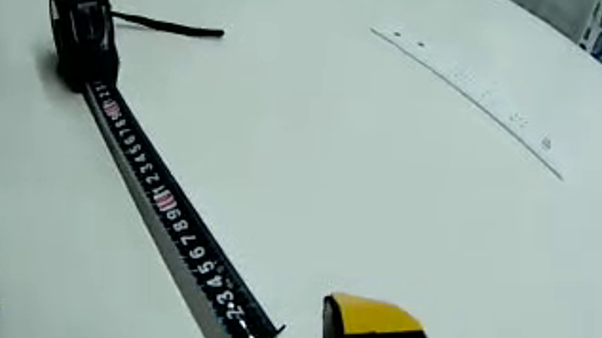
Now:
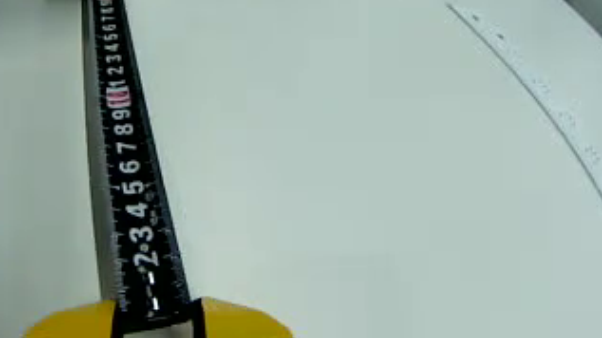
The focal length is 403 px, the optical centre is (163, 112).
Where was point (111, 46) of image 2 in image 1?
[123, 135]
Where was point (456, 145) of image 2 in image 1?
[398, 149]
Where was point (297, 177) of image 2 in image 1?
[286, 203]
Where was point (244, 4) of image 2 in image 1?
[209, 75]
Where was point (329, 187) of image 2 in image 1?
[310, 204]
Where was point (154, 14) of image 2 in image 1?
[142, 98]
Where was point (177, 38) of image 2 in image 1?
[167, 116]
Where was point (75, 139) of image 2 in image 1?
[119, 213]
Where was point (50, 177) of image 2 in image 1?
[111, 245]
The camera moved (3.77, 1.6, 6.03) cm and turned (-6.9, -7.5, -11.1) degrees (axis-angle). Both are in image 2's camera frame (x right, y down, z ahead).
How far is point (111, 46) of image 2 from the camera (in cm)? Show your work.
Same point in image 1: (123, 135)
Lens distortion: small
Corrected for the turn = (123, 135) rotated by (6.9, 7.5, 11.1) degrees = (177, 84)
Shift in x = 177 - 111 = 66 px
Pixels from centre = 177 - 163 = 14 px
Depth = (focal length · move right - pixels from centre · move ahead) / shift = (403 · 3.77 - 14 · 6.03) / 66 = (1519.31 - 84.42) / 66 = 1434.89 / 66 = 21.7 cm
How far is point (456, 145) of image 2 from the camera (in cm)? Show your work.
Same point in image 1: (398, 149)
Lens distortion: too large to triangulate
Estimated depth ≈ 19.6 cm
